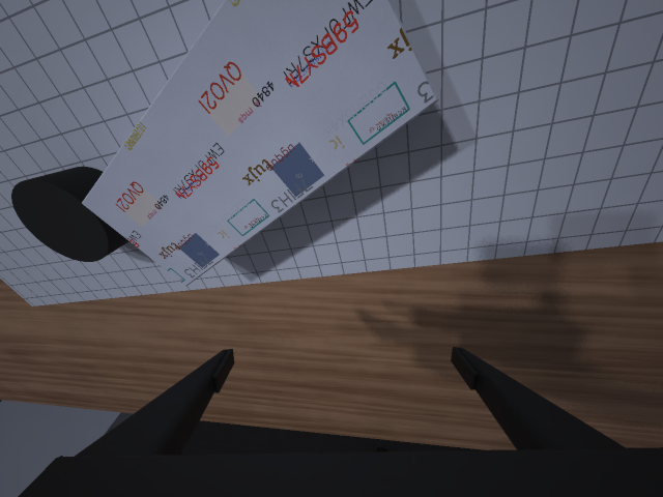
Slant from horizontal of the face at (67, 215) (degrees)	0
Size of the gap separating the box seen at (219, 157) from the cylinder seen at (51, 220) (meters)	0.01
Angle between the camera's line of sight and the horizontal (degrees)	57
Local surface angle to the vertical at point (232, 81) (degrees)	90
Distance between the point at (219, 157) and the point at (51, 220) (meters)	0.13
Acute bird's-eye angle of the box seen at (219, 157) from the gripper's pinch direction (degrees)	38
